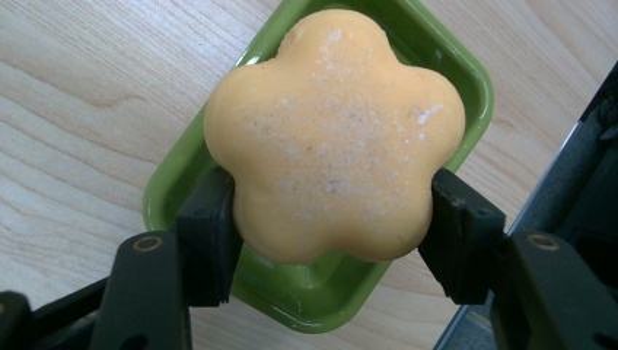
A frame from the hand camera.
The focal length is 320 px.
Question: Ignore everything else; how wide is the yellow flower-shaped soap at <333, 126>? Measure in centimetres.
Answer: I'd estimate 6 centimetres.

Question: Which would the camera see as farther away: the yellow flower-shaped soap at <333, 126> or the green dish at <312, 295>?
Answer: The green dish sits farther back.

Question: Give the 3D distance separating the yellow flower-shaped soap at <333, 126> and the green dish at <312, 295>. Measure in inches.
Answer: Just about 4 inches.

